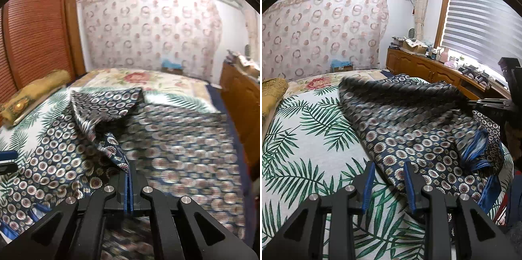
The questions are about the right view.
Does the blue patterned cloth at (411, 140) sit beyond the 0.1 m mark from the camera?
yep
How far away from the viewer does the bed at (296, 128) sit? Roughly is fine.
around 0.19 m
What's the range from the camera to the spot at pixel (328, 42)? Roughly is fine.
around 1.34 m
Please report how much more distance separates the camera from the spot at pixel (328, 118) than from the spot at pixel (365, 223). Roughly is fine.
around 0.12 m
